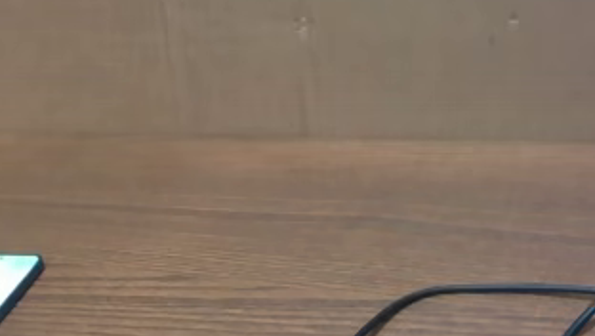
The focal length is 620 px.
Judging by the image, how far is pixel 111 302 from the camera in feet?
1.40

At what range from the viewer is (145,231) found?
0.51 metres

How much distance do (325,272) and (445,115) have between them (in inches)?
9.49

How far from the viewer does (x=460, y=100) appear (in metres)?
0.60

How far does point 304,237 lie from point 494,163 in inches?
7.79

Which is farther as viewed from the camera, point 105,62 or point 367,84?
point 105,62

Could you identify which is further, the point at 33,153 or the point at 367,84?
the point at 33,153

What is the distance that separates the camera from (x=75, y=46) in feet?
2.22

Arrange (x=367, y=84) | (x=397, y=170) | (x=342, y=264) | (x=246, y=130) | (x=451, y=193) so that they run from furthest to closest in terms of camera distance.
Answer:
1. (x=246, y=130)
2. (x=367, y=84)
3. (x=397, y=170)
4. (x=451, y=193)
5. (x=342, y=264)

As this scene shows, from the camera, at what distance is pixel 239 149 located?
64.4 cm

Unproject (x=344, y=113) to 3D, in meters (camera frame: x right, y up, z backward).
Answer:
(0.045, 0.055, -0.636)

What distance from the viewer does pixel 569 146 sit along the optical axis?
589 mm

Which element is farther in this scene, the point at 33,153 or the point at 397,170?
the point at 33,153

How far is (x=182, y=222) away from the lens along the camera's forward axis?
1.700 feet

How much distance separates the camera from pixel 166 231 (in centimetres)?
50.7

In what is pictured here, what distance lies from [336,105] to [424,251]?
22.1 centimetres

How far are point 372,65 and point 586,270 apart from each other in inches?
10.71

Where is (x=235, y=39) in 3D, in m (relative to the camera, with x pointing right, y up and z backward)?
(-0.065, 0.132, -0.630)

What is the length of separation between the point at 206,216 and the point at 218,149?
0.14m

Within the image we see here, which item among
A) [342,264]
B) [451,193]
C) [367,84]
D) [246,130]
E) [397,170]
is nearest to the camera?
[342,264]

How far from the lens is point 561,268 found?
428mm

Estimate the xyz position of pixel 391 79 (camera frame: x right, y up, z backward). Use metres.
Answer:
(0.088, 0.086, -0.609)

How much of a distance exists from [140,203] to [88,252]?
0.275ft
